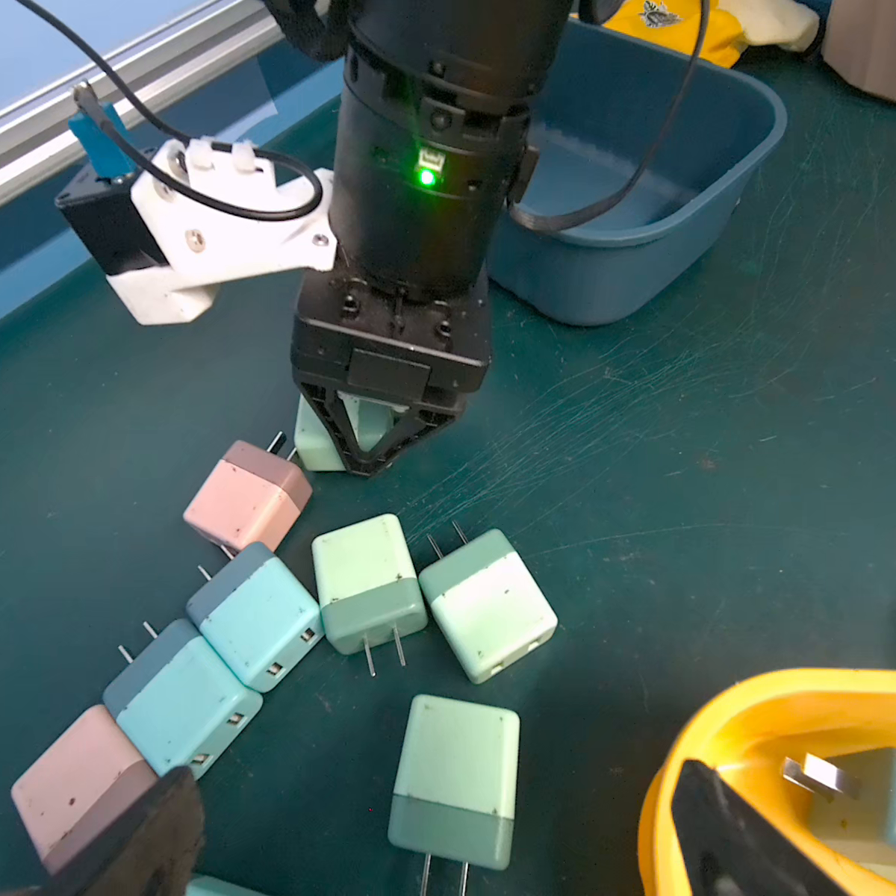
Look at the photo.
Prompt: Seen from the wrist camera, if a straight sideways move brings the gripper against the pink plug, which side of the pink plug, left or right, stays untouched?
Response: left

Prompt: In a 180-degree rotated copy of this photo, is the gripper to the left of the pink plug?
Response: yes

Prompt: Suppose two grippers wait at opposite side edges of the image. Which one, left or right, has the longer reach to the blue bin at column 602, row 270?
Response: left

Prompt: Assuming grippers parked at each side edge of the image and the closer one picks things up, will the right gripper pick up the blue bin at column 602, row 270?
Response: yes

